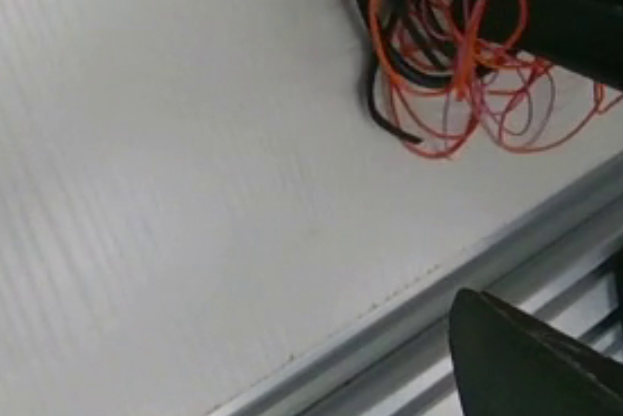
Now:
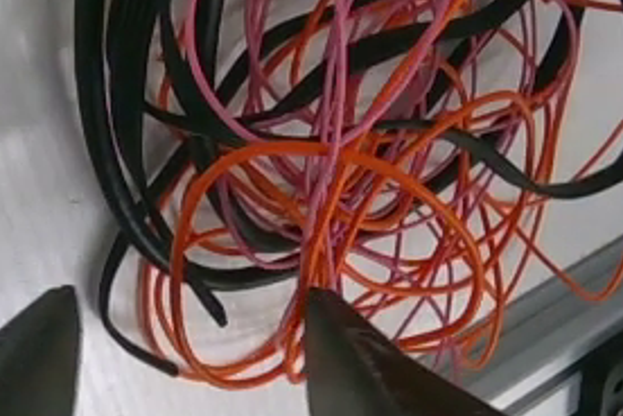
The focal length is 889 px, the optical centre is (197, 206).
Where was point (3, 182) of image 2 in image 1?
[204, 89]
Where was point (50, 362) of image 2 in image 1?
on the gripper
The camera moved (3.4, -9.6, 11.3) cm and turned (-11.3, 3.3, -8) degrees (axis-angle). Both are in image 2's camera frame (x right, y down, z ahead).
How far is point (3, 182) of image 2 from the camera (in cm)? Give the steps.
In image 1: (204, 89)
Lens distortion: small
With the camera's turn undone = (204, 89) rotated by (11.3, -3.3, 8) degrees = (182, -98)
Disparity in y = -98 − 182 = -280 px
Pixels from centre = -98 − 206 = -304 px
Depth = (focal length × move down − pixels from centre × move ahead) ÷ disparity = (889 × (-9.6) − (-304) × 11.3) ÷ (-280) = (-8534.4 − (-3435.2)) ÷ (-280) = -5099.2 ÷ (-280) = 18.2 cm
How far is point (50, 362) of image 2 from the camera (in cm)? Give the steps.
In image 1: it moves with the camera, so can't triangulate
Depth by eye ≈ 11.8 cm
